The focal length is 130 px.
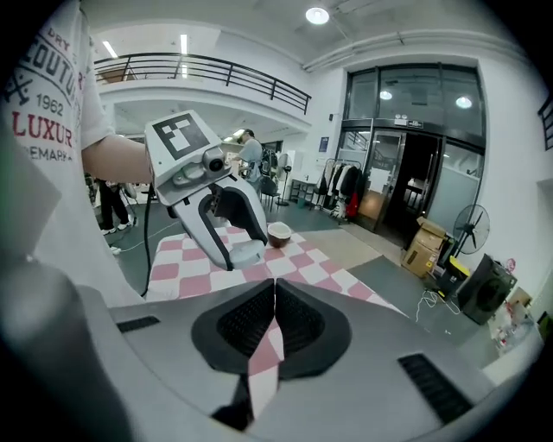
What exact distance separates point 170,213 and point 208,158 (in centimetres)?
8.4

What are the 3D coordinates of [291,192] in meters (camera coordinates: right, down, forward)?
(0.497, -0.862, 4.392)

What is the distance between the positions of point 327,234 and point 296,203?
1955 mm

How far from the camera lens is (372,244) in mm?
2236

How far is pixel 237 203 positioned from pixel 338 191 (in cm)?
319.9

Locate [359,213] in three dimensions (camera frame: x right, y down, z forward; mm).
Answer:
(2149, -94, 3067)

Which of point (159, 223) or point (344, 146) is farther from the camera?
point (344, 146)

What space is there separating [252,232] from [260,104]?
12.838 feet

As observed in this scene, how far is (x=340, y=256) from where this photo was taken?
70.18 inches

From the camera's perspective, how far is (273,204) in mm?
3717

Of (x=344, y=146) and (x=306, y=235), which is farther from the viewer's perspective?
(x=344, y=146)

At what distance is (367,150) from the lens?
8.604 feet

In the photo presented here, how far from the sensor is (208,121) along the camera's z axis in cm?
358.5

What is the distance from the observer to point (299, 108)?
136.95 inches

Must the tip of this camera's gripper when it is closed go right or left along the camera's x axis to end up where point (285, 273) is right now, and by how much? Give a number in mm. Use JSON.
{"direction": "right", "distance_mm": 34}

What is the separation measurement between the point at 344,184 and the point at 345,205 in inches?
20.83

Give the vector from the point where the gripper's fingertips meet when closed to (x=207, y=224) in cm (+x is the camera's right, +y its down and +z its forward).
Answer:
(-7.1, -4.4, 3.0)

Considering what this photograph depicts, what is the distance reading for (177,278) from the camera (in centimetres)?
28.9

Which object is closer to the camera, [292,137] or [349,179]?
[349,179]

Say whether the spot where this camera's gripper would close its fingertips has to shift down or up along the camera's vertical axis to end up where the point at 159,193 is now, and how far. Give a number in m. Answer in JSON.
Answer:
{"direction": "up", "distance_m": 0.079}

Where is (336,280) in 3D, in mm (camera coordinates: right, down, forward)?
(192, 206, 377)

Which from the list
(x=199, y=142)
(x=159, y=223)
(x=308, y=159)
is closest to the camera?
(x=199, y=142)

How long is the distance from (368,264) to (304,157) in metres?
3.677

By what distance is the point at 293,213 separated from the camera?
126.71 inches

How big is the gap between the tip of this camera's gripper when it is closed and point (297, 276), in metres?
0.311

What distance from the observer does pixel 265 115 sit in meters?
3.004

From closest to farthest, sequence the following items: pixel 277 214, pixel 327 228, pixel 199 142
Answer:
pixel 199 142 < pixel 327 228 < pixel 277 214
